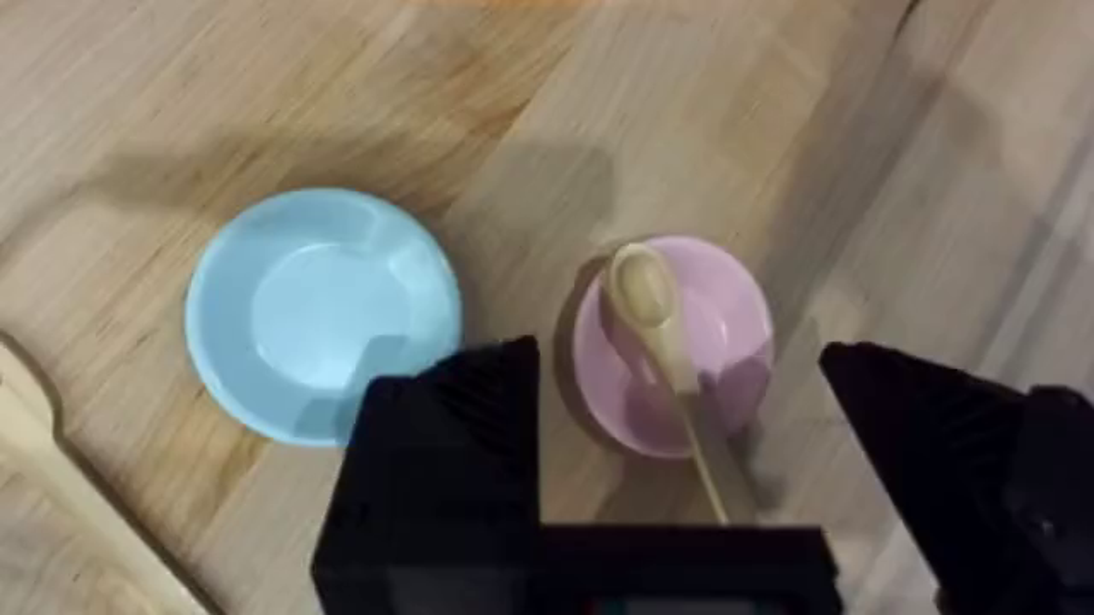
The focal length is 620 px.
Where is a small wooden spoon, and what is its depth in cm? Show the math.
Position in the image: (640, 282)
Edges: (620, 248), (755, 516)
Span in pixels = √((755 - 620)² + (516 - 248)²) = 300 px
True span ≈ 11.2 cm
Distance = focal length · true span / span in pixels = 620 · 11.2 / 300 = 23.1 cm
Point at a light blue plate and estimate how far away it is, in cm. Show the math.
Position in the image: (325, 296)
Edges: (214, 395), (416, 223)
Span in pixels = √((416 - 214)² + (395 - 223)²) = 265 px
True span ≈ 7.7 cm
Distance = focal length · true span / span in pixels = 620 · 7.7 / 265 = 18.0 cm
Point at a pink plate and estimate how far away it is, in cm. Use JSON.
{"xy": [727, 318], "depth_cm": 22.9}
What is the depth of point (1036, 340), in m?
0.29
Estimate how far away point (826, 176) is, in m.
0.25
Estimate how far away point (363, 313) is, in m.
0.20
